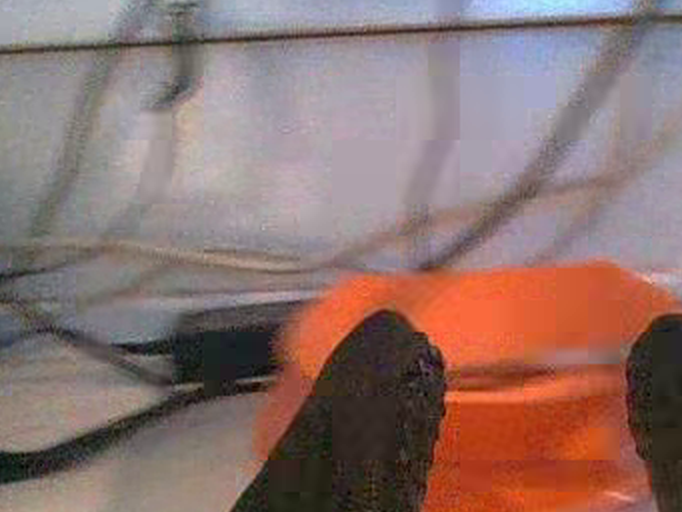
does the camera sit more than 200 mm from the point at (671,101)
yes
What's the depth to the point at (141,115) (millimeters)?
544 mm
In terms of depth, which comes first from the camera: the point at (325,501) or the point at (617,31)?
the point at (325,501)
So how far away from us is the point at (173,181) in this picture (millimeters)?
553 mm
